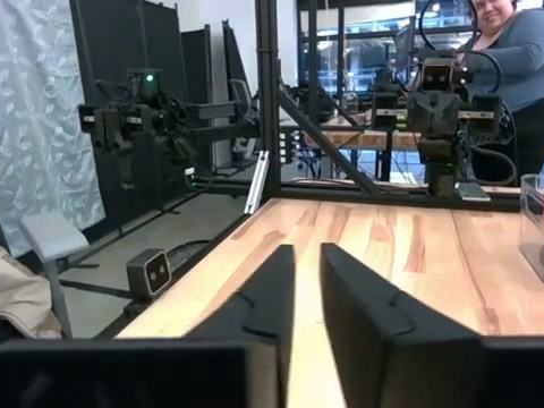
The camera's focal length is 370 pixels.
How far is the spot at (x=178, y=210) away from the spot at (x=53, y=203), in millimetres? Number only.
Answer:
1220
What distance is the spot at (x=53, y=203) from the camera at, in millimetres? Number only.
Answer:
2339
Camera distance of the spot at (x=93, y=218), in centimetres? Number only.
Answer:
264.4
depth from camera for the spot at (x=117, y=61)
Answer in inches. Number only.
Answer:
108.0
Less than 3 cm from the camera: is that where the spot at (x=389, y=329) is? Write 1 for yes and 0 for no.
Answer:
0
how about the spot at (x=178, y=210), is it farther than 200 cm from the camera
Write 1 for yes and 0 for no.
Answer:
1
